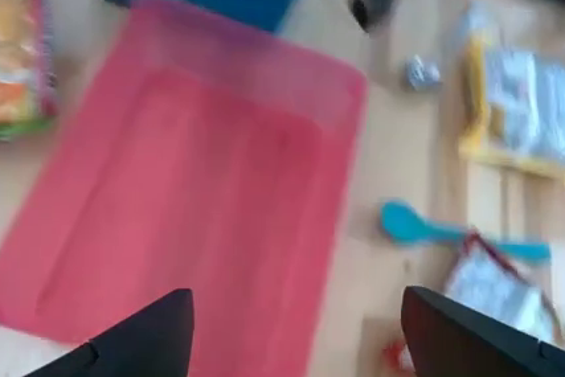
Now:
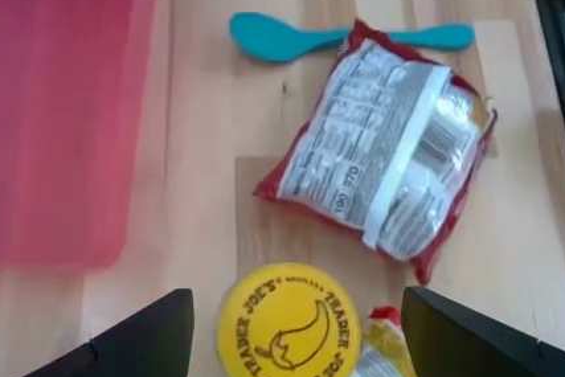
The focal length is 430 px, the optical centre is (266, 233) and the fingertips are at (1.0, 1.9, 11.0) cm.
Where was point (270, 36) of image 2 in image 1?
[407, 224]
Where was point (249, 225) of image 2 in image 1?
[366, 376]
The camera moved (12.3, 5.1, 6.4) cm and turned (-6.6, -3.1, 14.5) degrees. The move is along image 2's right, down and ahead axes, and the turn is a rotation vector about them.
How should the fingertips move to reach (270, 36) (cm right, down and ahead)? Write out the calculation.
In image 1: (407, 224)
Lens distortion: small
Corrected for the turn = (407, 224) rotated by (6.6, 3.1, -14.5) degrees = (422, 135)
Shift in x = 422 - 270 = 152 px
Pixels from centre = 422 - 266 = 156 px
Depth = (focal length * move right - pixels from centre * move ahead) / shift = (430 * 12.3 - 156 * 6.4) / 152 = (5289 - 998.4) / 152 = 4290.6 / 152 = 28.2 cm
Right of the camera = (x - centre x) * depth / focal length = (270 - 266) * 28.2 / 430 = 0.3 cm
Down from the camera = (y - centre y) * depth / focal length = (36 - 233) * 28.2 / 430 = -12.9 cm
Offset = (right, down, depth) - fingertips = (0.3, -12.9, 28.2) - (1.0, 1.9, 11.0) = (-0.7, -14.8, 17.2) cm
Is that point where the fingertips would close? no
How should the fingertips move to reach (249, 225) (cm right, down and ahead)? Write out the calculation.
In image 1: (366, 376)
Lens distortion: small
Corrected for the turn = (366, 376) rotated by (6.6, 3.1, -14.5) degrees = (414, 293)
Shift in x = 414 - 249 = 165 px
Pixels from centre = 414 - 266 = 148 px
Depth = (focal length * move right - pixels from centre * move ahead) / shift = (430 * 12.3 - 148 * 6.4) / 165 = (5289 - 947.2) / 165 = 4341.8 / 165 = 26.3 cm
Right of the camera = (x - centre x) * depth / focal length = (249 - 266) * 26.3 / 430 = -1.0 cm
Down from the camera = (y - centre y) * depth / focal length = (225 - 233) * 26.3 / 430 = -0.5 cm
Offset = (right, down, depth) - fingertips = (-1.0, -0.5, 26.3) - (1.0, 1.9, 11.0) = (-2.0, -2.4, 15.3) cm
Is that point where the fingertips would close? no
